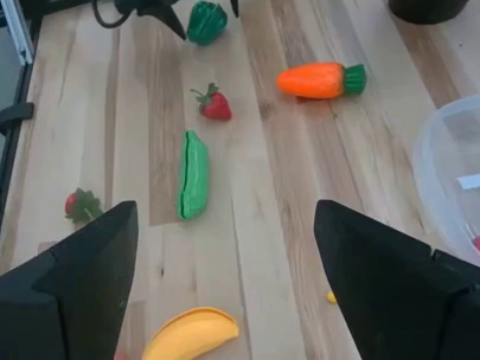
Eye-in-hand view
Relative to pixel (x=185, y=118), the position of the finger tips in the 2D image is lower.
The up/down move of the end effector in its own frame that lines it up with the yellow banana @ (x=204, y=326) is 19.3 cm down.
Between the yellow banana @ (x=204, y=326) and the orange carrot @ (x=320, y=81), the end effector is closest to the yellow banana.
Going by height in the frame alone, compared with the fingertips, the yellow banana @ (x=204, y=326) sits lower.
